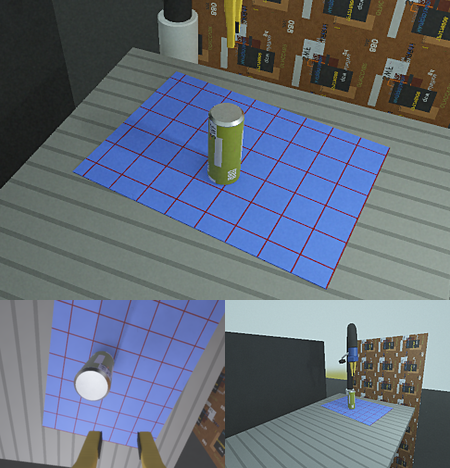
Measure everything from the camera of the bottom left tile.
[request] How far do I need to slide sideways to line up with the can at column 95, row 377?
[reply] 3.4 centimeters to the left.
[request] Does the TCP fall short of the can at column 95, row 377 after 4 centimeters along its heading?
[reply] Yes.
